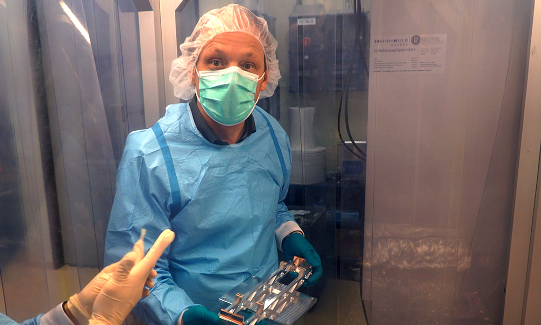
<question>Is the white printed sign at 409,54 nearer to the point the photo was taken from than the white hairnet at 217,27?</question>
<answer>No</answer>
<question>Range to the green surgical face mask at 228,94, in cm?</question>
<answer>114 cm</answer>
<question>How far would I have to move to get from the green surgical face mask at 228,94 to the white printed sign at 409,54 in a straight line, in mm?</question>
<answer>649 mm</answer>
